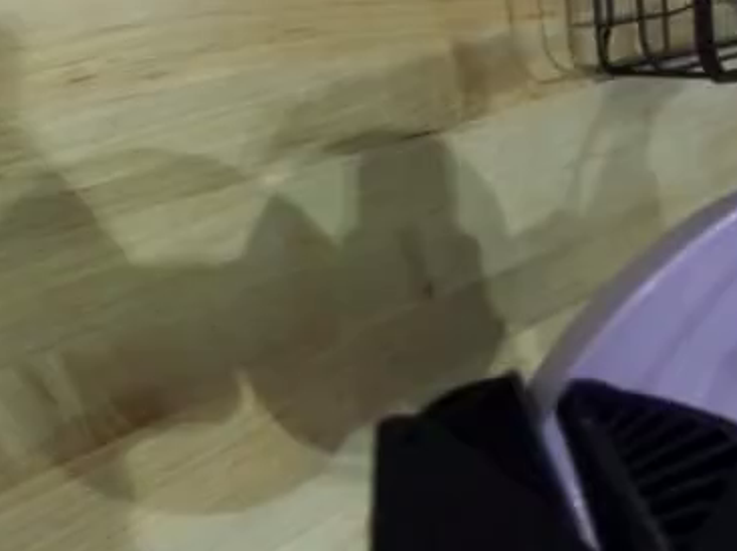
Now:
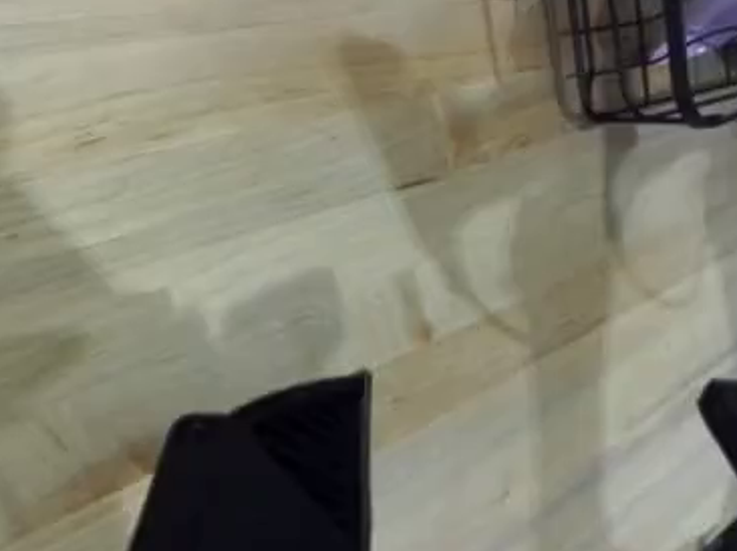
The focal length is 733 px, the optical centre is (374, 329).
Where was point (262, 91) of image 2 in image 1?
[263, 30]
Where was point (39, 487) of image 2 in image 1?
[27, 438]
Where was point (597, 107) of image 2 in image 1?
[613, 59]
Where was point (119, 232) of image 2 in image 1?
[111, 176]
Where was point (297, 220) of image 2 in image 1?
[297, 169]
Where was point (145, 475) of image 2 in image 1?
[137, 428]
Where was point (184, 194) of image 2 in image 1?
[179, 137]
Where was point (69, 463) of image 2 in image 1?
[58, 414]
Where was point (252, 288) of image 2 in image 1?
[249, 239]
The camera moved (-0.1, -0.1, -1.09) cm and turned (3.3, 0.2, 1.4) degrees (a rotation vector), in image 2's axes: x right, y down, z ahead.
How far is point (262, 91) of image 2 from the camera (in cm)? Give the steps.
In image 1: (263, 30)
Lens distortion: small
With the camera's turn undone = (263, 30) rotated by (-3.3, -0.2, -1.4) degrees = (256, 81)
Disparity in y = 81 - 91 = -10 px
Pixels from centre = 81 - 329 = -248 px
Depth = (focal length × move down - pixels from centre × move ahead) / disparity = (733 × (-0.1) - (-248) × (-1.09)) / (-10) = (-73.3 - 270.32) / (-10) = -343.62 / (-10) = 34.4 cm
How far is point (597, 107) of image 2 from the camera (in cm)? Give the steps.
In image 1: (613, 59)
Lens distortion: small
With the camera's turn undone = (613, 59) rotated by (-3.3, -0.2, -1.4) degrees = (600, 101)
Disparity in y = 101 - 107 = -6 px, too small to triangulate
Estimated depth ≈ 50.3 cm
